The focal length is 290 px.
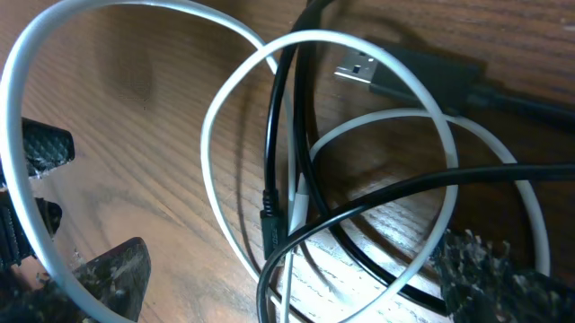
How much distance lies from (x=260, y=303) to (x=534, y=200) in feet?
0.350

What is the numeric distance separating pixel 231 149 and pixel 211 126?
0.047 ft

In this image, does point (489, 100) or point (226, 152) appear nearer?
point (489, 100)

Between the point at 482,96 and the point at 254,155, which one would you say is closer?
the point at 482,96

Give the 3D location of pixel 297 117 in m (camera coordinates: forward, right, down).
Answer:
(0.111, 0.005, -0.016)

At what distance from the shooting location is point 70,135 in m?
0.137

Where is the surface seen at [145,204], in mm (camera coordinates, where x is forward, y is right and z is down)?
(180, -86, 27)

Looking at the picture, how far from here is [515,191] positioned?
0.274ft

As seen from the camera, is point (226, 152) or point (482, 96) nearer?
point (482, 96)

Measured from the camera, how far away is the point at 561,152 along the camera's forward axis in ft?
0.255

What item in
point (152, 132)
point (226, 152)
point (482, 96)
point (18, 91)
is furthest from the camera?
point (152, 132)

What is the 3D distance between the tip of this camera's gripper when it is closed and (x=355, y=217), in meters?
0.033

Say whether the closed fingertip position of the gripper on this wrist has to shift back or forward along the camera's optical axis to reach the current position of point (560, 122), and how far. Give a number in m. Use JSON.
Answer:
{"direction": "back", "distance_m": 0.018}

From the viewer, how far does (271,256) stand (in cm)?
11.4

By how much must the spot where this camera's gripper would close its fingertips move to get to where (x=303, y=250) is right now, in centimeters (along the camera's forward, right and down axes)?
(2.9, 0.8, 0.4)

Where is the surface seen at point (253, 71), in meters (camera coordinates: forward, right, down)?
(0.127, -0.013, -0.039)

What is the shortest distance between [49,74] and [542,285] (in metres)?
0.309

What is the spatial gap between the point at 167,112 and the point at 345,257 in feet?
0.388

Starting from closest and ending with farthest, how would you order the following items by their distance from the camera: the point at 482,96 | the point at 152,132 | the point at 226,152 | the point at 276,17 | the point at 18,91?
the point at 18,91, the point at 482,96, the point at 276,17, the point at 226,152, the point at 152,132

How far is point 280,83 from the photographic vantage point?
106 millimetres

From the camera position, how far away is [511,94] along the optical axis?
0.082m

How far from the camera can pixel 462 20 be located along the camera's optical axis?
86 mm

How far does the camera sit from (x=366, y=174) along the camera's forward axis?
0.348 ft

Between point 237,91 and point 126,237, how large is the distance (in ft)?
0.447

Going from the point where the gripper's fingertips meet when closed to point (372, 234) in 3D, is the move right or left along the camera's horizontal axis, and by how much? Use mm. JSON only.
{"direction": "right", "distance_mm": 32}

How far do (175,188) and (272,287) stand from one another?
2.98 inches

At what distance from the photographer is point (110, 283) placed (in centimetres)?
7.5
